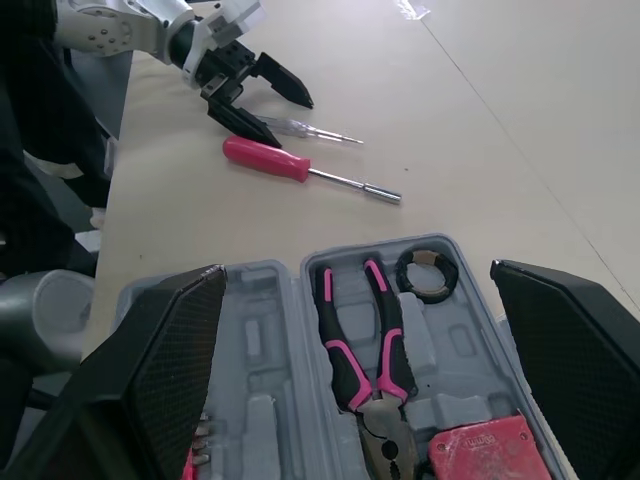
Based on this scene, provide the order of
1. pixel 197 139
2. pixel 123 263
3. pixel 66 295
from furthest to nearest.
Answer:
pixel 197 139, pixel 66 295, pixel 123 263

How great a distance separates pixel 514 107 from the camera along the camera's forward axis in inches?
17.23

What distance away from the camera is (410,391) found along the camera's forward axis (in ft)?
0.776

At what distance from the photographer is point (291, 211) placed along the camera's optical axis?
346 mm

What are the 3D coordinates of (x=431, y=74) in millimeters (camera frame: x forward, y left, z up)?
(479, -134, 205)

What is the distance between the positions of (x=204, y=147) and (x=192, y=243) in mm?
122

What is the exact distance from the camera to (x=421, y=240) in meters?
0.299

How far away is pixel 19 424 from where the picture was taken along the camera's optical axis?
315mm

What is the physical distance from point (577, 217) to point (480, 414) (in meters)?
0.211

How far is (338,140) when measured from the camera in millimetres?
404

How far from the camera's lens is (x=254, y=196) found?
14.11 inches

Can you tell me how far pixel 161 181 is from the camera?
372mm

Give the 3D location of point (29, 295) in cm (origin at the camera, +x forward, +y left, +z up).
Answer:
(33.7, 25.1, -4.5)

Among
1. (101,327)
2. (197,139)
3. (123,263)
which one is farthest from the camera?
(197,139)

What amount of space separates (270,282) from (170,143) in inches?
8.30

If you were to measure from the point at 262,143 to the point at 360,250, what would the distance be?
160mm

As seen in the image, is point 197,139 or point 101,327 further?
point 197,139

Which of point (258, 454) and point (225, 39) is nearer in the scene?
point (258, 454)

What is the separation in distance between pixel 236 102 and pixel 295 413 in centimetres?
34.5

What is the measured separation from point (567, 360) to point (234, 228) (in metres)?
0.291

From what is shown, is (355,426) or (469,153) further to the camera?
(469,153)

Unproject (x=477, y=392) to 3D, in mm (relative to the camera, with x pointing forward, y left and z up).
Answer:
(239, -95, -91)

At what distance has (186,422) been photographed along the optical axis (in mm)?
74
